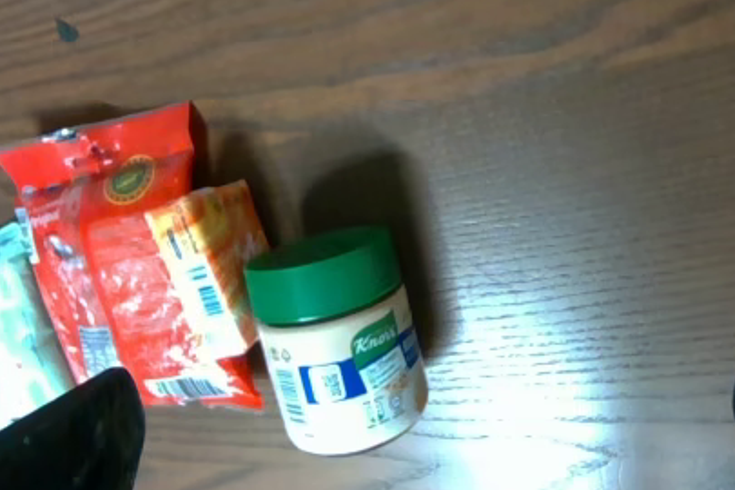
- State the distance between the gripper fingertips and the pale green packet near (x=2, y=349). Report lengths in mm. No need to be exact. Leave out the unit.
= 354
- Tell me whether the jaws would still fall short of the green-lidded jar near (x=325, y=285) once pushed 80 mm along their axis.
= Yes.
- What's the horizontal offset of the green-lidded jar from the tool tip in this view? Report lengths in mm. No need to be exact. Leave out the unit. Use signs: + is right.
= -39
